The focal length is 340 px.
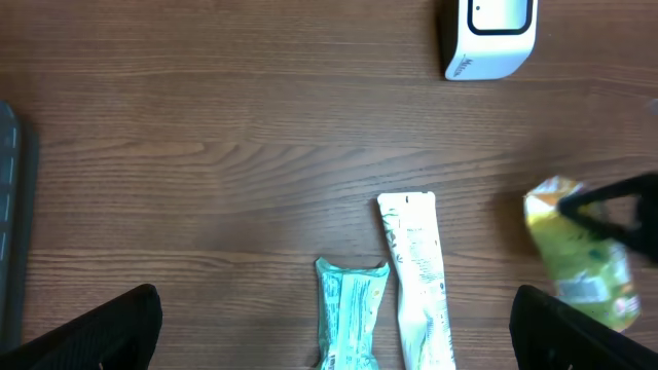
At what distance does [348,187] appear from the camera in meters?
0.387

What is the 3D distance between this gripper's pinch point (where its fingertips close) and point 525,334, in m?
0.051

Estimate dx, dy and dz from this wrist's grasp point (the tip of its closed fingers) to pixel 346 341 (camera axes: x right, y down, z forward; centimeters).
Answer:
(1.6, 12.1, 23.7)

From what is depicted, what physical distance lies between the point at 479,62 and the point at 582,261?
0.757 ft

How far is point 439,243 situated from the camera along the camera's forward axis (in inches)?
13.96

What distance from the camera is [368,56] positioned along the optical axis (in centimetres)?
41.5

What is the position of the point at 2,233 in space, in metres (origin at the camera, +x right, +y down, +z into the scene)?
(-0.325, 0.047, 0.327)

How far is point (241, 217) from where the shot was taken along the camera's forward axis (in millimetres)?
374

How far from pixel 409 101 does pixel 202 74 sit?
25.3 cm

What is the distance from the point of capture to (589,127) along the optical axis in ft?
1.375

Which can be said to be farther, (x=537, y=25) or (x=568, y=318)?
(x=537, y=25)

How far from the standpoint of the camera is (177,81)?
0.394m

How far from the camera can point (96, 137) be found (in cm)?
37.8

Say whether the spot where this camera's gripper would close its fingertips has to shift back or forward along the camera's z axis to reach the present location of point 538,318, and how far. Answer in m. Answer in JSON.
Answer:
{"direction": "back", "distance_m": 0.019}

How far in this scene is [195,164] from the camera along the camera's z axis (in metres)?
0.380

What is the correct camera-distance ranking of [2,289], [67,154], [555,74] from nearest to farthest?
[2,289] → [67,154] → [555,74]

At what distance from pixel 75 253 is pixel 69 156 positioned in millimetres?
109

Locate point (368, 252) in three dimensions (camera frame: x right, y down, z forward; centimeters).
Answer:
(4.2, 7.4, 37.6)

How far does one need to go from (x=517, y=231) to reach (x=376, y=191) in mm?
174

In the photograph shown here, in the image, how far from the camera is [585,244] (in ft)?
0.990

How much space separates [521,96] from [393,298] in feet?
0.981

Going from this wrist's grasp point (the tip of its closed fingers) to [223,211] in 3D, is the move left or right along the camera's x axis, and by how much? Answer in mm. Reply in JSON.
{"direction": "left", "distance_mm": 120}

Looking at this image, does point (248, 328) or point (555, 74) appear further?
point (555, 74)

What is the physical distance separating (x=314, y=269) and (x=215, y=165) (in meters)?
0.162

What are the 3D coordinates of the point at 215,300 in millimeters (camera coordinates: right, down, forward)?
(-125, 123, 358)

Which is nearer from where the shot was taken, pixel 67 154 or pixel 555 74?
pixel 67 154

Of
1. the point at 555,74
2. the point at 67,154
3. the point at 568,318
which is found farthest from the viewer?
the point at 555,74
